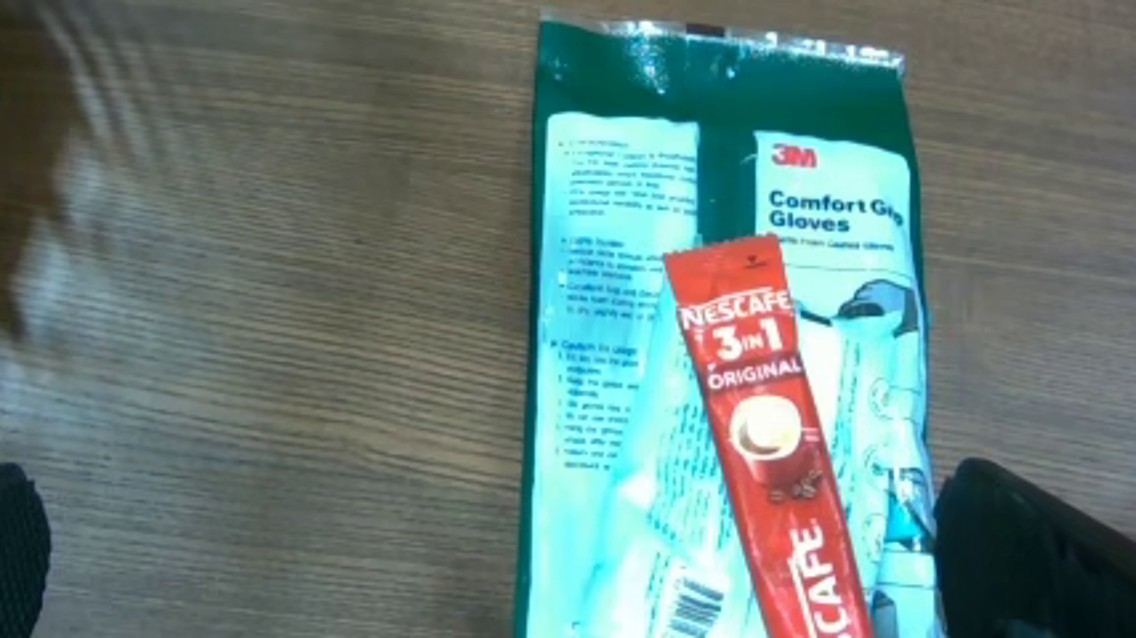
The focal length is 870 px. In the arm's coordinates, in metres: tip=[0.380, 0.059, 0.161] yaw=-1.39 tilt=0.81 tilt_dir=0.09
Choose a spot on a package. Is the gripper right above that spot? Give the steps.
Package: at (722, 136)
Where the gripper would land: (437, 518)
Offset right in the picture ≈ 0.092 m
Offset up in the picture ≈ 0.123 m
Picture right, in the arm's axes = (cos(yaw), sin(yaw)) = (cos(-1.39), sin(-1.39)) = (0.180, -0.984)
Picture up, in the arm's axes = (-sin(yaw), cos(yaw)) = (0.984, 0.180)
Move = offset right × picture right + offset up × picture up = 0.092 × (0.180, -0.984) + 0.123 × (0.984, 0.180) = (0.138, -0.068) m
New position = tip + move = (0.380, 0.059) + (0.138, -0.068) = (0.518, -0.009) m
Distance to move = √(0.138² + (-0.068)²) = 0.154 m
Lined up (within 0.02 m)? 0.154 ≥ 0.02, so no
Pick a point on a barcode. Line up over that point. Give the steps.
Barcode: at (698, 602)
Where the gripper would land: (437, 518)
Offset right in the picture ≈ 0.066 m
Offset up in the picture ≈ -0.020 m
Picture right, in the arm's axes = (cos(yaw), sin(yaw)) = (cos(-1.39), sin(-1.39)) = (0.180, -0.984)
Picture up, in the arm's axes = (-sin(yaw), cos(yaw)) = (0.984, 0.180)
Move = offset right × picture right + offset up × picture up = 0.066 × (0.180, -0.984) + (-0.020) × (0.984, 0.180) = (-0.008, -0.069) m
New position = tip + move = (0.380, 0.059) + (-0.008, -0.069) = (0.372, -0.010) m
Distance to move = √((-0.008)² + (-0.069)²) = 0.069 m
Already lined up (within 0.02 m)? 0.069 ≥ 0.02, so no
